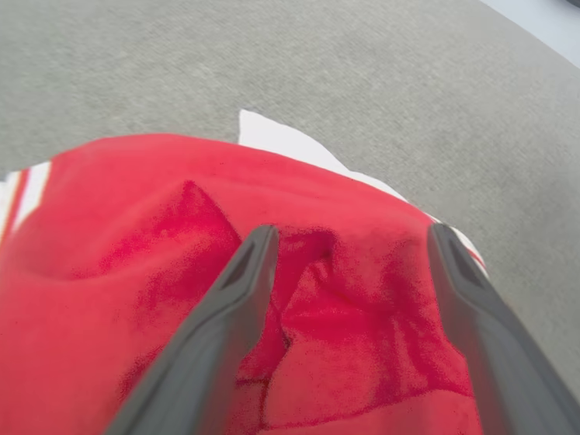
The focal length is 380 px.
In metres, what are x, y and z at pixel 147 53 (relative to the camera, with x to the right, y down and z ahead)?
(-0.091, -0.106, 0.261)

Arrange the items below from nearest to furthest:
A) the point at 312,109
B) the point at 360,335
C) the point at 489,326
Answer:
the point at 489,326 < the point at 360,335 < the point at 312,109

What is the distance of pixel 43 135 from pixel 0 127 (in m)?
0.022

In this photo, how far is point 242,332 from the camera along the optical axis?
83 mm

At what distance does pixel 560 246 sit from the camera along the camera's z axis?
0.223m

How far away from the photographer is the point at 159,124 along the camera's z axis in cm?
22.6

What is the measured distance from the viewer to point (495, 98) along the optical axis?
296mm

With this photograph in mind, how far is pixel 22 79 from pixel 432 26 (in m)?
0.328

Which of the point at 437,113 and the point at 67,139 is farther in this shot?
the point at 437,113

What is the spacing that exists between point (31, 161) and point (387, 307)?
18.3 cm

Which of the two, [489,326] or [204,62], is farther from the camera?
[204,62]

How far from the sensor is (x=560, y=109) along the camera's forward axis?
1.020 feet

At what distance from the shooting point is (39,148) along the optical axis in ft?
0.682

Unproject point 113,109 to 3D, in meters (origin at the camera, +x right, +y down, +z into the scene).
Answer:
(-0.096, -0.060, 0.228)

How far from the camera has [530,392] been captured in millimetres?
55

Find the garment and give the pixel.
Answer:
[104, 291]

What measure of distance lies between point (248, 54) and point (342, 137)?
0.095 metres

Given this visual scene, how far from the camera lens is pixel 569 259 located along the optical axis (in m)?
0.219
